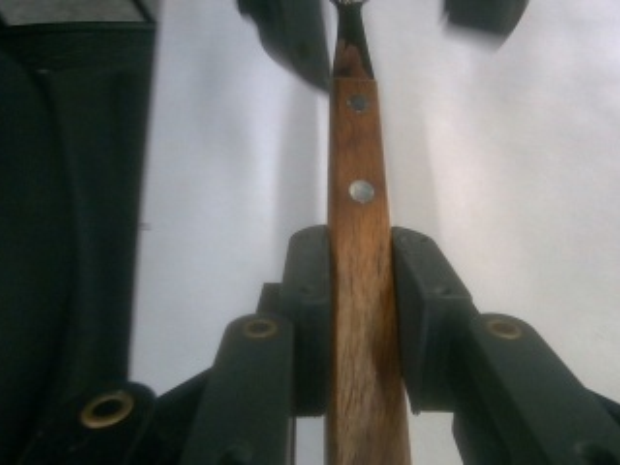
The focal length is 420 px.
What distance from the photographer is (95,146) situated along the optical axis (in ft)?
0.720

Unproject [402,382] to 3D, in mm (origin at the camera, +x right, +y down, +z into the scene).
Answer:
(16, 26, 72)

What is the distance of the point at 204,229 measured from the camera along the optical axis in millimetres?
156

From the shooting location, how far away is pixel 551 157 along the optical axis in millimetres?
163

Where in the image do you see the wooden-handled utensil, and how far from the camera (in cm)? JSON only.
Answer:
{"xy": [357, 254], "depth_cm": 7.8}

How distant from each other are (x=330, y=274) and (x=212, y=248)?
0.085m

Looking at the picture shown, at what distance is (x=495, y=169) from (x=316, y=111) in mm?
74

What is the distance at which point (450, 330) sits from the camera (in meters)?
0.069

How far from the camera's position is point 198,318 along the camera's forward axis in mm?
147

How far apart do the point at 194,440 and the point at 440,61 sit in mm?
174

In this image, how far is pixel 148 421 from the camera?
5.6 cm

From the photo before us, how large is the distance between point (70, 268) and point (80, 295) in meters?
0.014

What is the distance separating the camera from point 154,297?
0.149 m

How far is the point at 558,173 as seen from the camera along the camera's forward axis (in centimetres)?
16.2

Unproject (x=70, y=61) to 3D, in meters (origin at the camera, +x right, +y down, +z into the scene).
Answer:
(-0.170, -0.122, 0.301)

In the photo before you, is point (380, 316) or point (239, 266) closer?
point (380, 316)

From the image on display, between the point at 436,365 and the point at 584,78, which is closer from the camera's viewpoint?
the point at 436,365

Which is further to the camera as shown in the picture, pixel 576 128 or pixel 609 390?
pixel 576 128
